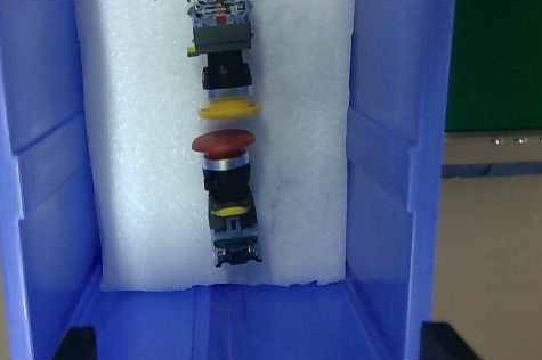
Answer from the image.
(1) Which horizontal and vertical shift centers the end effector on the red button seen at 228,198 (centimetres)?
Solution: 0.4 centimeters left, 1.0 centimeters up
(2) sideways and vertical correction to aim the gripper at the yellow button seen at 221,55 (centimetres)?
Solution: 0.9 centimeters left, 9.4 centimeters up
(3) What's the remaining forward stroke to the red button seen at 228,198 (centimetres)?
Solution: 15.6 centimeters
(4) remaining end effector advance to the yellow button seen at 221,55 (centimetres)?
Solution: 15.4 centimeters
